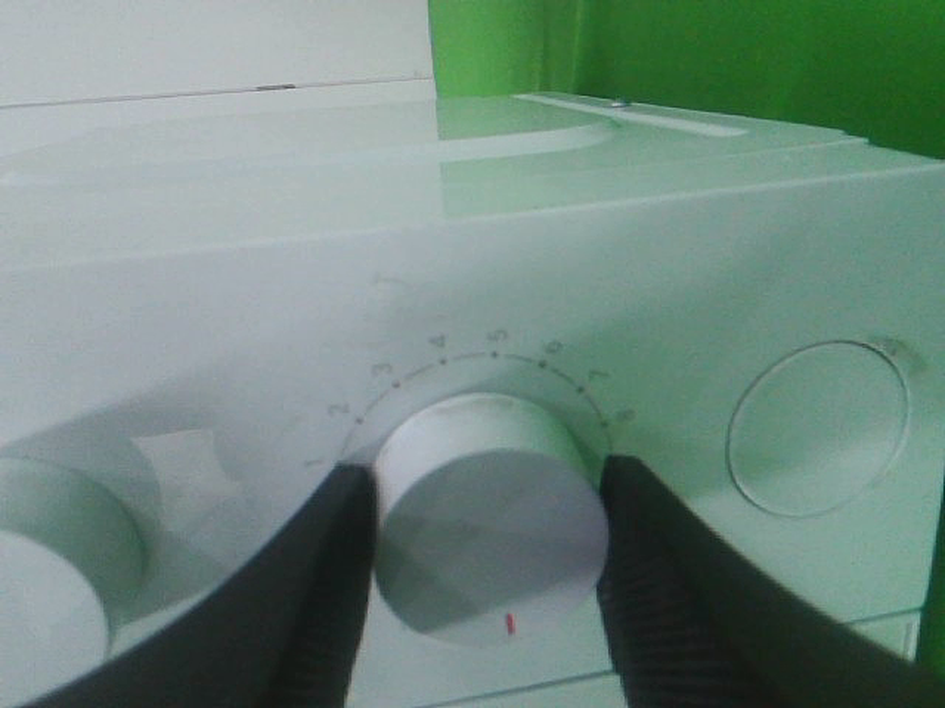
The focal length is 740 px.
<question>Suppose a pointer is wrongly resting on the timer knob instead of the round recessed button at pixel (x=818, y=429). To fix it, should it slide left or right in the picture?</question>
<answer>Right.</answer>
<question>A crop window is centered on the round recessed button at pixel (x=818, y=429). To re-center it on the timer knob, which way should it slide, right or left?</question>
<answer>Left.</answer>
